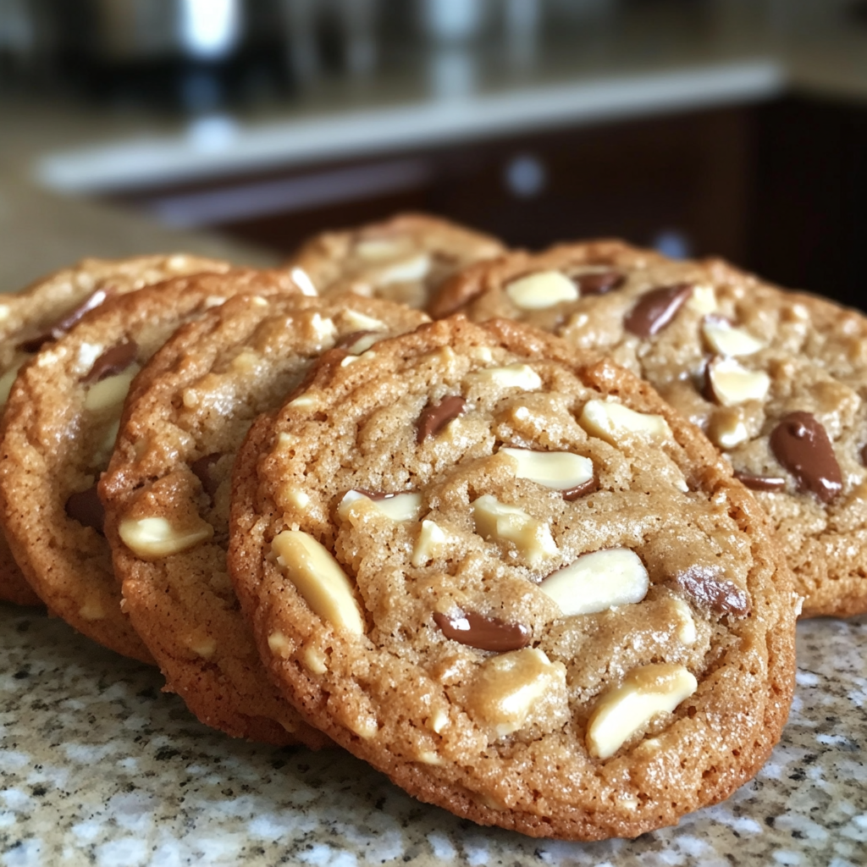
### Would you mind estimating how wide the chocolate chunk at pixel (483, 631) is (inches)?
0.2 in

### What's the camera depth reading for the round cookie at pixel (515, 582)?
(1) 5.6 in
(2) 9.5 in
(2)

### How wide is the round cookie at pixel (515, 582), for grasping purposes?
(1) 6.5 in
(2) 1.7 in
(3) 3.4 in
(3)

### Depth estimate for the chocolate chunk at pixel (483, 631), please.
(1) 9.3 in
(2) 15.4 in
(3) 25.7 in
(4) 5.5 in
(1)

